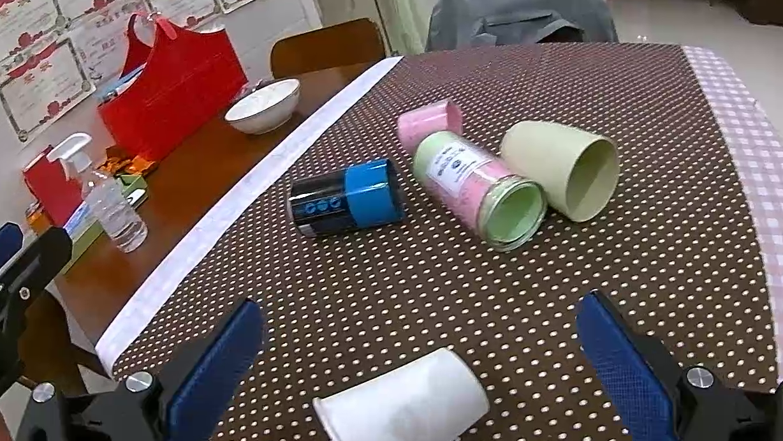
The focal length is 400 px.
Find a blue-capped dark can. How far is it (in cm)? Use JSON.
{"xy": [359, 197], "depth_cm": 37.7}
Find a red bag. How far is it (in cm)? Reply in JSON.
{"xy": [192, 76], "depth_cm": 89.3}
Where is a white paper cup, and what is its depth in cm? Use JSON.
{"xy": [387, 424], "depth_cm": 18.5}
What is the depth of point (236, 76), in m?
1.031
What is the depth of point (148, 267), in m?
0.469
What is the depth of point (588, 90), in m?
0.542
